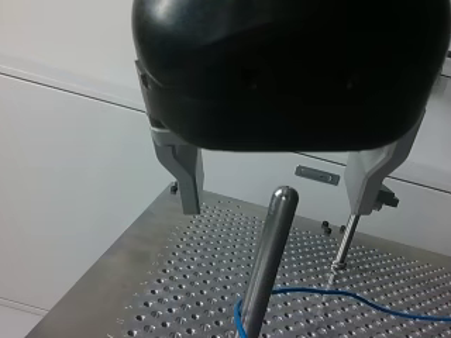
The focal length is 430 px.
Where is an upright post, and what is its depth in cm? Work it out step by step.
Location: (268, 268)
Edge pixels: (255, 258), (278, 265)
Size in pixels = √((278 − 255)² + (265 − 258)²) = 24 px
True size ≈ 1.1 cm
Distance from the camera = focal length × true size ÷ size in pixels = 430 × 1.1 ÷ 24 = 19.7 cm
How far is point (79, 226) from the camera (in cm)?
118.4
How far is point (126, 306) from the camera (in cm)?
33.9
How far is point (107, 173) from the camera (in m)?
1.13
